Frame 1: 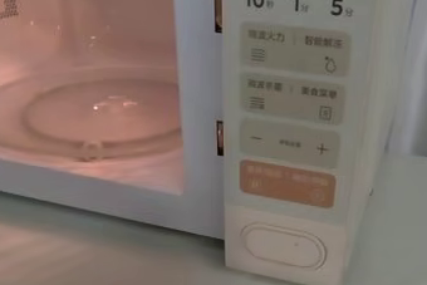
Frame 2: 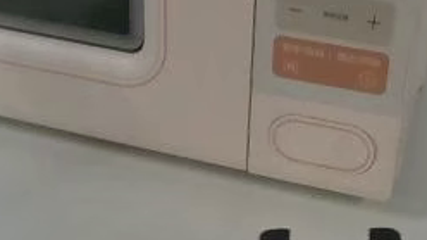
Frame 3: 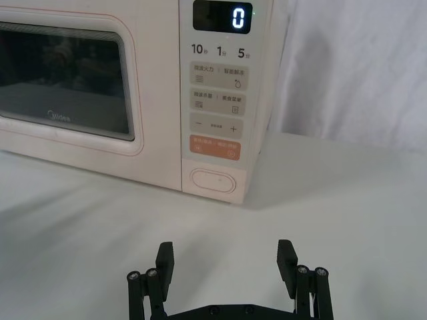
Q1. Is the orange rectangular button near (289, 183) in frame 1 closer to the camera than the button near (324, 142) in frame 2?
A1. yes

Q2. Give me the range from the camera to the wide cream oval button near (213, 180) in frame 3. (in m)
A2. 0.319

